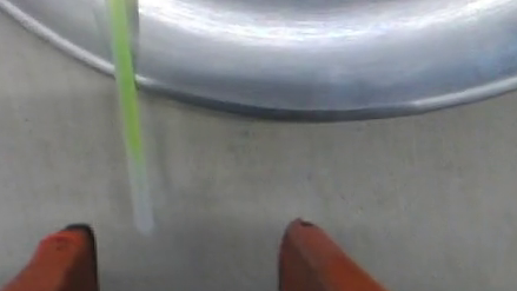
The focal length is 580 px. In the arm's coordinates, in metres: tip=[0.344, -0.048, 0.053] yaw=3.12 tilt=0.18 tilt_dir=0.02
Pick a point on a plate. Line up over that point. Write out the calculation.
Plate: at (247, 18)
Going straight down, the gripper lands at: (213, 182)
Offset right in the picture ≈ 0.007 m
Offset up in the picture ≈ 0.043 m
Picture right, in the arm's axes = (cos(yaw), sin(yaw)) = (cos(3.12), sin(3.12)) = (-1.000, 0.022)
Picture up, in the arm's axes = (-sin(yaw), cos(yaw)) = (-0.022, -1.000)
Move = offset right × picture right + offset up × picture up = 0.007 × (-1.000, 0.022) + 0.043 × (-0.022, -1.000) = (-0.008, -0.043) m
New position = tip + move = (0.344, -0.048) + (-0.008, -0.043) = (0.336, -0.091) m
Distance to move = √((-0.008)² + (-0.043)²) = 0.044 m
Lined up before the move (within 0.02 m)? 0.044 ≥ 0.02, so no
